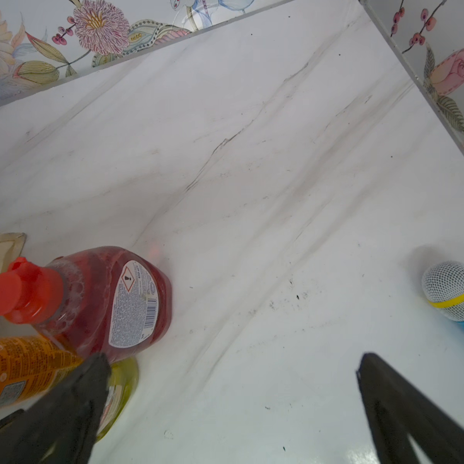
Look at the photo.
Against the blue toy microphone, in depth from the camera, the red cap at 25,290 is closer.
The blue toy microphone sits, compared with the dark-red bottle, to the right in the photo.
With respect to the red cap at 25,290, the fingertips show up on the right side of the frame.
